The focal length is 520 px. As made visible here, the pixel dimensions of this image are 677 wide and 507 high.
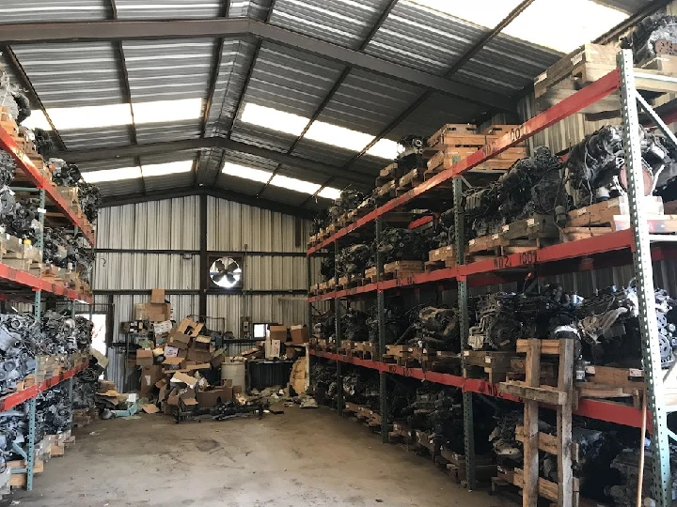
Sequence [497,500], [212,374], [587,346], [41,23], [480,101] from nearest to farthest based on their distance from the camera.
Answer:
1. [587,346]
2. [497,500]
3. [41,23]
4. [480,101]
5. [212,374]

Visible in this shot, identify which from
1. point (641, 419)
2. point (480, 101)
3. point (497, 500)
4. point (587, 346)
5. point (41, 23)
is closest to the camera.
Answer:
point (641, 419)

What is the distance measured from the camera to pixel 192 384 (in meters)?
11.7

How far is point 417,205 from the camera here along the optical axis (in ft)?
27.0

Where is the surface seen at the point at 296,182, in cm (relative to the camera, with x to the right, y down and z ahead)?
(-118, -201, 1482)

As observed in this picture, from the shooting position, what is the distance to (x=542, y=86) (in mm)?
4582

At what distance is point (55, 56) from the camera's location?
23.9 ft

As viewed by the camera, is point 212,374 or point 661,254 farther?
point 212,374

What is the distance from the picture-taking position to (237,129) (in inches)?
466

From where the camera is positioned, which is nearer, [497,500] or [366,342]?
[497,500]

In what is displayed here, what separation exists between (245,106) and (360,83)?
9.68 feet

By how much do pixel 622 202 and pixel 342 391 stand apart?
8275 mm

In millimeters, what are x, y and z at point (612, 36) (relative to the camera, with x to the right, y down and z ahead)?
(3260, -2589, 6238)

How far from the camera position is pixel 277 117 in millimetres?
10656

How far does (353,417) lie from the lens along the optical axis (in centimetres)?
1062

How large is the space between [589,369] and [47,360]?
620 centimetres

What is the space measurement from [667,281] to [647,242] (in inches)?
98.1

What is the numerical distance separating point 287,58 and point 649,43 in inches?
211

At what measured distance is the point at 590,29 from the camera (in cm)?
628

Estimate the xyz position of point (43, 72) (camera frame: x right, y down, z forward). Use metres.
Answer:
(-4.32, -2.65, 7.68)

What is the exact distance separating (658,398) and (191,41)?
7343 millimetres

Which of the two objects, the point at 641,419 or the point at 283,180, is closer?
the point at 641,419

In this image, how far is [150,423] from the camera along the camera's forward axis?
10.8 m
